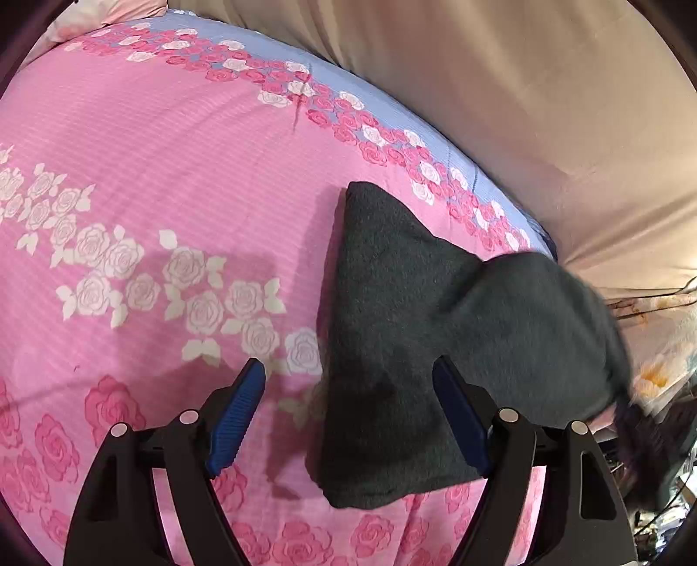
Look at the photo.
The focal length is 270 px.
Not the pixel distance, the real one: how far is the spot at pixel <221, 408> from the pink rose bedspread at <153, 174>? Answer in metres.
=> Roughly 0.155 m.
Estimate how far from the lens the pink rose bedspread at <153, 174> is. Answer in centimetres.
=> Looks like 13.1 cm.
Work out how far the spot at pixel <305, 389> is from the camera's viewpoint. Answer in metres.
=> The spot at pixel <305, 389> sits about 0.143 m away.
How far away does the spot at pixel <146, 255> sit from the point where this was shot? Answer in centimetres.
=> Estimated at 11.7 cm.
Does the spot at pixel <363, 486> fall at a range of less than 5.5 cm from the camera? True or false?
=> False.
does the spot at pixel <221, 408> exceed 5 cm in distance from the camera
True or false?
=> True.
